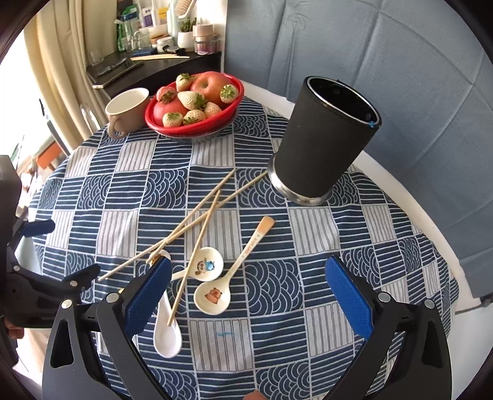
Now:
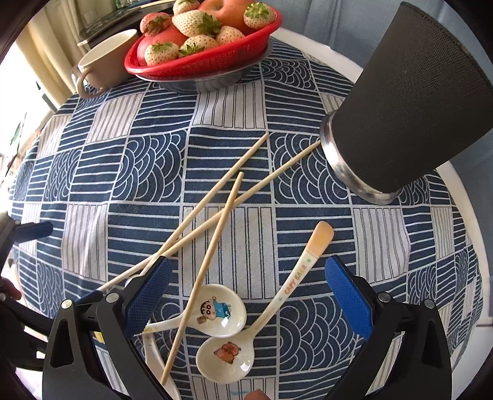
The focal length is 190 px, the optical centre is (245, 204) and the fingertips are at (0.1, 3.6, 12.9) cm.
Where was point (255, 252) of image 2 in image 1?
[228, 233]
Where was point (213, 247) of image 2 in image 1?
[204, 231]
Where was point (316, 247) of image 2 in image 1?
[262, 229]
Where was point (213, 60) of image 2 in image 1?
[203, 127]
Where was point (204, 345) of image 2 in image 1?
[198, 287]
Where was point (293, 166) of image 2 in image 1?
[250, 187]
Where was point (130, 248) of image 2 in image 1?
[154, 235]
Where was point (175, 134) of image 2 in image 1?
[180, 170]
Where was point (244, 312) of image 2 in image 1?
[223, 264]
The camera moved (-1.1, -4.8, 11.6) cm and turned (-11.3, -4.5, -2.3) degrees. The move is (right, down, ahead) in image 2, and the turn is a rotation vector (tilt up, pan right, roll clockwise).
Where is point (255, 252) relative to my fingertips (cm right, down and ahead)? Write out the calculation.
Match in image 1: (228, 233)
Lens distortion: small
With the camera's turn undone = (228, 233) rotated by (11.3, 4.5, 2.3) degrees = (243, 195)
Disparity in y = 195 - 252 = -57 px
Pixels from centre = 195 - 204 = -9 px
Depth = (focal length * move down - pixels from centre * move ahead) / disparity = (190 * (-4.8) - (-9) * 11.6) / (-57) = (-912 - (-104.4)) / (-57) = -807.6 / (-57) = 14.2 cm
Right of the camera = (x - centre x) * depth / focal length = (255 - 245) * 14.2 / 190 = 0.7 cm
Down from the camera = (y - centre y) * depth / focal length = (252 - 204) * 14.2 / 190 = 3.6 cm
Offset = (right, down, depth) - fingertips = (0.7, 3.6, 14.2) - (0.1, 3.6, 12.9) = (0.6, 0.0, 1.3) cm
Is that point where the fingertips would close? maybe
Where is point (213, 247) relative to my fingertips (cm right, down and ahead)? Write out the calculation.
Match in image 1: (204, 231)
Lens distortion: small
With the camera's turn undone = (204, 231) rotated by (11.3, 4.5, 2.3) degrees = (219, 192)
Disparity in y = 192 - 247 = -55 px
Pixels from centre = 192 - 204 = -12 px
Depth = (focal length * move down - pixels from centre * move ahead) / disparity = (190 * (-4.8) - (-12) * 11.6) / (-55) = (-912 - (-139.2)) / (-55) = -772.8 / (-55) = 14.1 cm
Right of the camera = (x - centre x) * depth / focal length = (213 - 245) * 14.1 / 190 = -2.4 cm
Down from the camera = (y - centre y) * depth / focal length = (247 - 204) * 14.1 / 190 = 3.2 cm
Offset = (right, down, depth) - fingertips = (-2.4, 3.2, 14.1) - (0.1, 3.6, 12.9) = (-2.5, -0.4, 1.2) cm
Is that point where the fingertips would close? maybe
